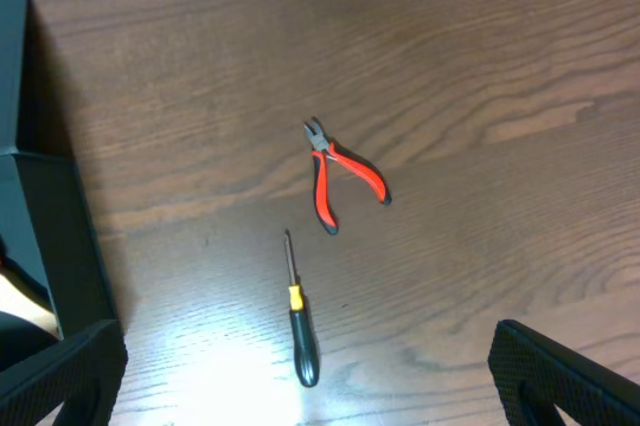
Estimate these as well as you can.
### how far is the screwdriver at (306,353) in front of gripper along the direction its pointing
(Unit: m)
0.21m

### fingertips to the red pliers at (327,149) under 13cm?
nope

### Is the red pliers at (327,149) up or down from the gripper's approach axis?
down

